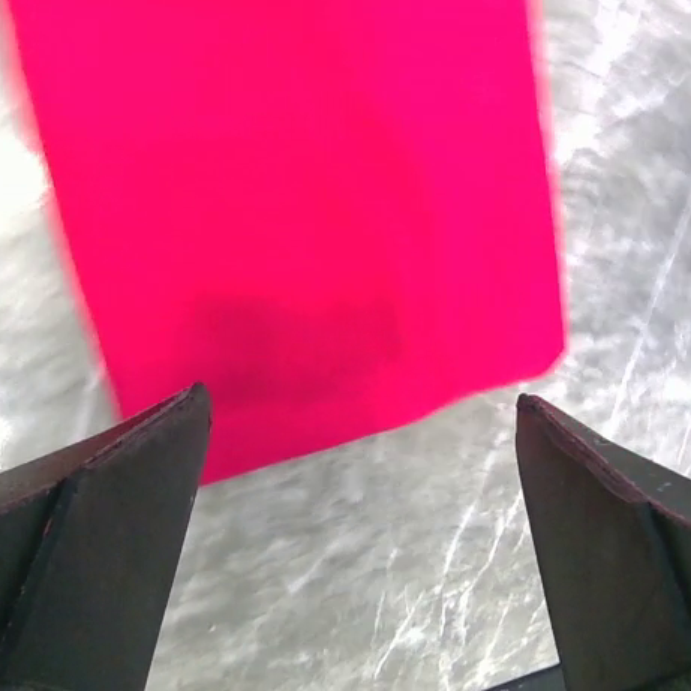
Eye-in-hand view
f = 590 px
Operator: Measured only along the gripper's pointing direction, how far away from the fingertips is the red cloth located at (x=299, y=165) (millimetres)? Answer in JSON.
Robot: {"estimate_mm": 136}
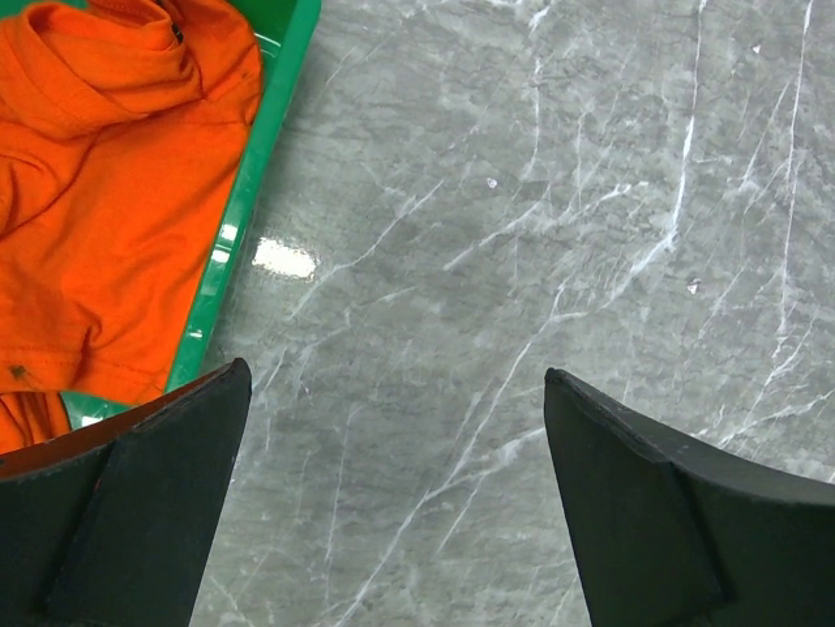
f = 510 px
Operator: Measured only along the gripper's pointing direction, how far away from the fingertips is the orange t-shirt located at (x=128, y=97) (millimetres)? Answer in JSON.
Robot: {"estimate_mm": 159}
